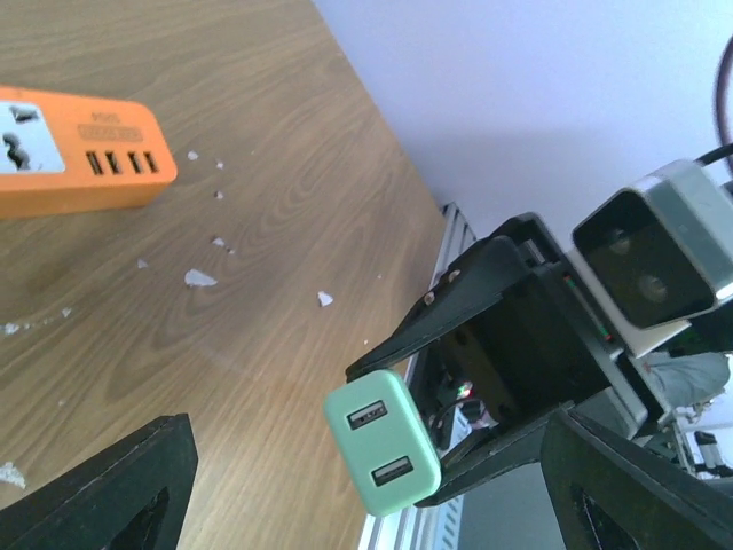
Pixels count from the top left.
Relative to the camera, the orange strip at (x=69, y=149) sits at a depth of 0.208 metres.
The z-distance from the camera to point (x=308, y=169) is 0.423 metres.
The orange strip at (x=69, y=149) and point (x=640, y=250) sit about 0.242 metres from each other.
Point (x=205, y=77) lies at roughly 0.348 metres from the camera.
